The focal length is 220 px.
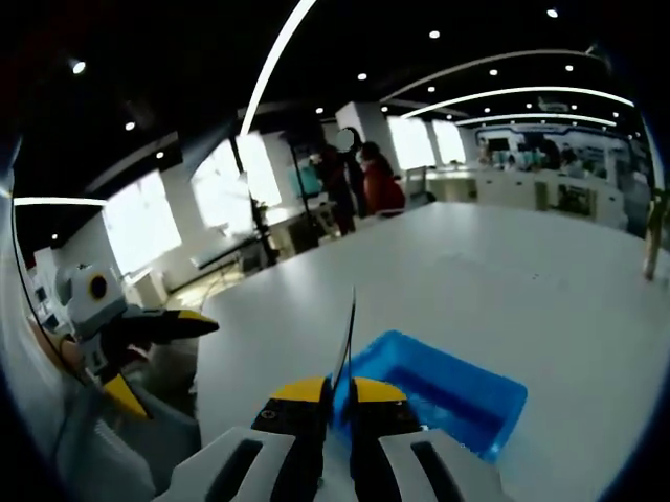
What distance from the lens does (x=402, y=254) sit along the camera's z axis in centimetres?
56.0

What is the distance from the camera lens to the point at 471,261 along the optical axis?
42.8 centimetres

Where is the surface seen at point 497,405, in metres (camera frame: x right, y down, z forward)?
(0.145, 0.123, 0.133)

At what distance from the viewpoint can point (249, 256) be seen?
2.213m

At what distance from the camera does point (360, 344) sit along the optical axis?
0.306 m

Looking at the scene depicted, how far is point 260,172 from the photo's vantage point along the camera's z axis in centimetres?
364.7

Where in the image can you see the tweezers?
[344,350]

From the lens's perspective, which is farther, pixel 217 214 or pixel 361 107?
pixel 217 214

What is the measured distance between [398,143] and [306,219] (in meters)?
3.455

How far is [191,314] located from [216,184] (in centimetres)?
405.0

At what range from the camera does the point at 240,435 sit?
4.8cm

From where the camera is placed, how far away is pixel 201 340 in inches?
16.04

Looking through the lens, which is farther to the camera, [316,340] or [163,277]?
[163,277]

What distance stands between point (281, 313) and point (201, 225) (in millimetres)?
3867

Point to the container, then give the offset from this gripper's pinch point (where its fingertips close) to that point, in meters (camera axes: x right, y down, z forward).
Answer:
(461, 402), offset (0.120, 0.072, 0.044)

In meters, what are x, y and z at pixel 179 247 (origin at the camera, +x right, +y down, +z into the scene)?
(-2.867, -0.399, 3.282)

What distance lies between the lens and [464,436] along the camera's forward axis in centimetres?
13.6

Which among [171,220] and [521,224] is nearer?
[521,224]

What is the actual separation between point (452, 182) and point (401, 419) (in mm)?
3338
